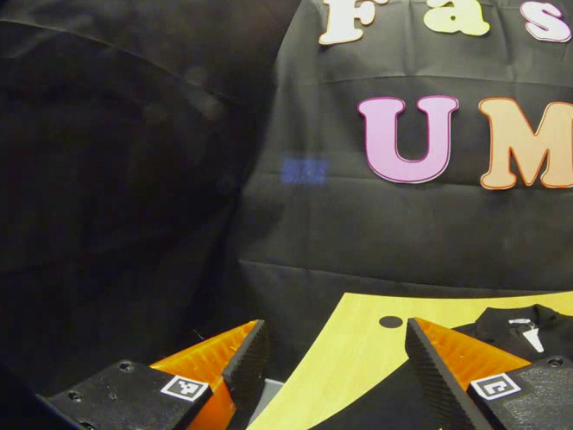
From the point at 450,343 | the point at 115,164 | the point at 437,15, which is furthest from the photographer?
the point at 437,15

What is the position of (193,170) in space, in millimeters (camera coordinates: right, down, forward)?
(-225, -114, 620)

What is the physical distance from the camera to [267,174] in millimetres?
918

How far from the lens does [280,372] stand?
109.1 centimetres

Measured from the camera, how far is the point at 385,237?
30.38 inches

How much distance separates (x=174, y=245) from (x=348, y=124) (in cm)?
63.4

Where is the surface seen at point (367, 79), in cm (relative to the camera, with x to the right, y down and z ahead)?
(24.2, -49.2, 74.4)

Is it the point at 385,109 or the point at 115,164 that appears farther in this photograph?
the point at 385,109

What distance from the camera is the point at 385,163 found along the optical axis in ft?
2.464

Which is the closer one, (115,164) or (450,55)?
(115,164)

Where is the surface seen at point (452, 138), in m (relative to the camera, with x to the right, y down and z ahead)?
(0.457, -0.239, 0.631)

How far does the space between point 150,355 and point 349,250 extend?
664 millimetres

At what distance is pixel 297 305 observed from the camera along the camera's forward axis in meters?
0.939

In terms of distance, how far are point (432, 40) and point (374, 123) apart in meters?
0.391

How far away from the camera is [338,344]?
0.449 metres

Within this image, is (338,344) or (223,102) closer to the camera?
(338,344)

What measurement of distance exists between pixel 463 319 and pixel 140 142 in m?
0.762

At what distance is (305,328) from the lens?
955 millimetres

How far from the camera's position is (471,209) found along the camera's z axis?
631 millimetres

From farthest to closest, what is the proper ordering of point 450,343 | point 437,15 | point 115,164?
point 437,15, point 115,164, point 450,343

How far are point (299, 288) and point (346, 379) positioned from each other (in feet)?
1.882

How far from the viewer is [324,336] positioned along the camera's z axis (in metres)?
0.483

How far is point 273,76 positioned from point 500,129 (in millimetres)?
769
